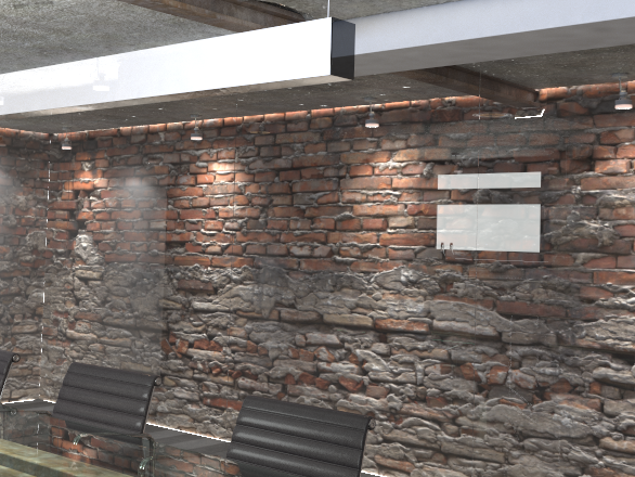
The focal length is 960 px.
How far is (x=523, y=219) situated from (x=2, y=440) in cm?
231

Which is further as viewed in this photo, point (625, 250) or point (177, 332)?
point (177, 332)

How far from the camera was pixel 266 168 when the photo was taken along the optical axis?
5022 millimetres

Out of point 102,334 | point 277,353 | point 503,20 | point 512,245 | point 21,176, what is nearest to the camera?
point 503,20

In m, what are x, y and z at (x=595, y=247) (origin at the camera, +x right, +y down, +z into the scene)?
(1.10, 0.03, 3.90)

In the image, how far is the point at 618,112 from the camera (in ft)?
12.6

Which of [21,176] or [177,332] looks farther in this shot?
[21,176]

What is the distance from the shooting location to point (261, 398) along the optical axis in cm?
294

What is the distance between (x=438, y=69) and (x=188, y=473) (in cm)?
249

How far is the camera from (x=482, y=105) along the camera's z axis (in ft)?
13.9

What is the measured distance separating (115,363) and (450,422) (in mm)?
2309

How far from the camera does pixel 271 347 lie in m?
4.97

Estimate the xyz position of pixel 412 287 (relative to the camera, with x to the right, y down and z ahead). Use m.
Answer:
(0.43, 0.22, 4.43)

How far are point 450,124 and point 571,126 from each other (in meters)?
0.57

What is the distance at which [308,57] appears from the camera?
1.86 meters

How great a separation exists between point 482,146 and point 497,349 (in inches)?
34.4

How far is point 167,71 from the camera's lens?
2123 mm

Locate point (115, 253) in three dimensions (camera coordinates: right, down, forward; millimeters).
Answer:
(-1227, 89, 5785)

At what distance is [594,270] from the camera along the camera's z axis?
390 cm

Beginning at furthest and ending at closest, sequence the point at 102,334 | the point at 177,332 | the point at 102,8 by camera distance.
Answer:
the point at 102,334
the point at 177,332
the point at 102,8

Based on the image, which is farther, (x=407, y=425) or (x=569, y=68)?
(x=407, y=425)

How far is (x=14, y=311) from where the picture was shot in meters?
6.44

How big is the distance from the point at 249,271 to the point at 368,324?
2.66ft
